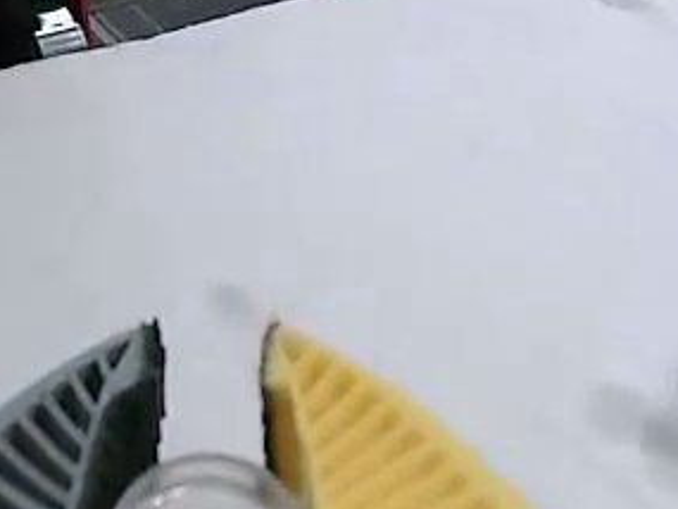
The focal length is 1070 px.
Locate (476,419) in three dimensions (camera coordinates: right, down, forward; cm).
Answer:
(3.2, 3.8, 26.2)

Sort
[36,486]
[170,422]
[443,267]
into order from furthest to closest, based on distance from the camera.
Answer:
1. [443,267]
2. [170,422]
3. [36,486]

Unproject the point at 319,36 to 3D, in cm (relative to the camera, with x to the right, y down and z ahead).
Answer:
(-0.7, -7.7, 37.7)

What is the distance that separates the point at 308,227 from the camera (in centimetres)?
30.4

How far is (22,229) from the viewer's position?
289 millimetres

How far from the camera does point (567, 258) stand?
0.308 meters

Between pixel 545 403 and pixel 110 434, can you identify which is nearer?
pixel 110 434

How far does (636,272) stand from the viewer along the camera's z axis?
0.308 metres

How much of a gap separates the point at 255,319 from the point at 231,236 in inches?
1.24

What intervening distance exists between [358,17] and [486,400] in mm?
176

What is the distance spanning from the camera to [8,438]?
10.2 centimetres

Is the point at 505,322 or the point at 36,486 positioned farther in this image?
the point at 505,322

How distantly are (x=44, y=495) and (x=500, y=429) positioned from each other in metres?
0.178

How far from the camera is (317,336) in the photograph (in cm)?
27.5

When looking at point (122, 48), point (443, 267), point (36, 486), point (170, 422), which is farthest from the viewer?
point (122, 48)

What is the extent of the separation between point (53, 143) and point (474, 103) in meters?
0.139

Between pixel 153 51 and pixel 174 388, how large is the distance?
0.475ft

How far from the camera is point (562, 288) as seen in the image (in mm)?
299

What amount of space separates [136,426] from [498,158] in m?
0.239

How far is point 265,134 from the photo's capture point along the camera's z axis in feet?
1.091

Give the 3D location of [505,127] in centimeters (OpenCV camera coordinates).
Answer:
(5.4, -4.1, 35.1)

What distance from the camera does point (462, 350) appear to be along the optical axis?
27.8cm

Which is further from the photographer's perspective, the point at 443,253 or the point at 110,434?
the point at 443,253
